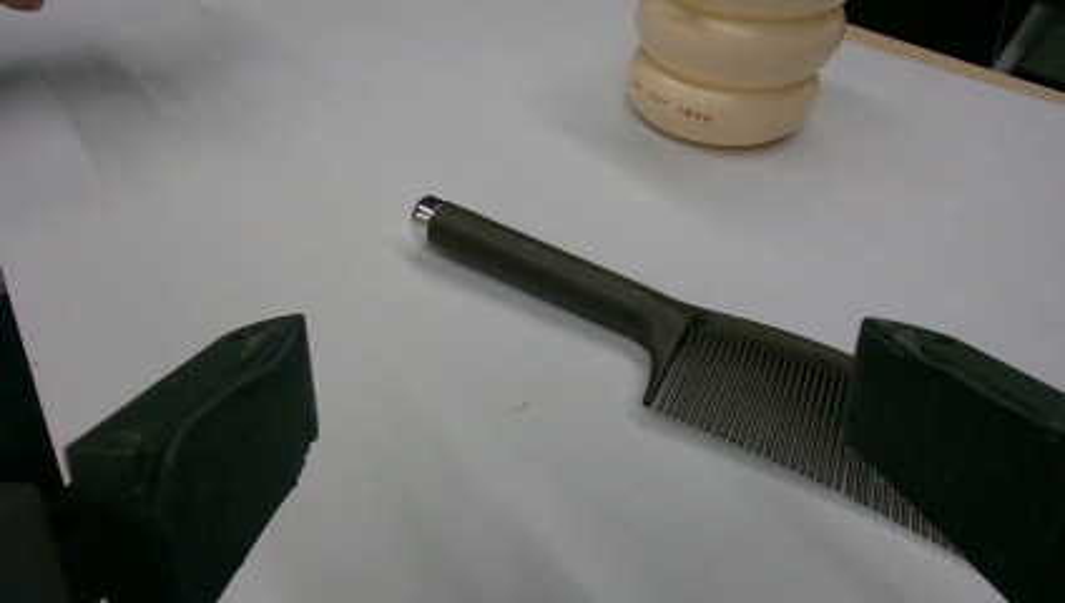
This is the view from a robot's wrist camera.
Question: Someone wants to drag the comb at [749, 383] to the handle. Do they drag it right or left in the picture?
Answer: left

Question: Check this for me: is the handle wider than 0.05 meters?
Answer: nope

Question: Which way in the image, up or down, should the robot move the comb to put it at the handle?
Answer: up

